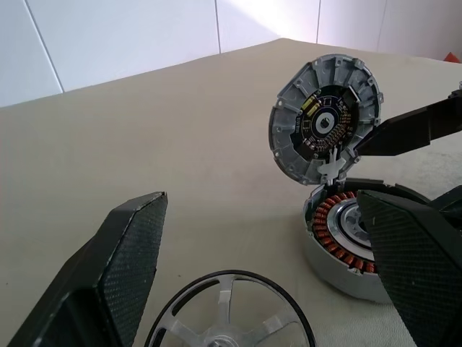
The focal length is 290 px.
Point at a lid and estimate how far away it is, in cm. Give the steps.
Position in the image: (328, 108)
Edge pixels: (290, 177), (357, 58)
Size in the image = √((357 − 290)² + (177 − 58)²) = 137 px
True size ≈ 8.3 cm
Distance = focal length × true size / size in the image = 290 × 8.3 / 137 = 17.6 cm
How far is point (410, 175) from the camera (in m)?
0.267
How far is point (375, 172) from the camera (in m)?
0.272
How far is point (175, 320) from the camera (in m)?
0.130
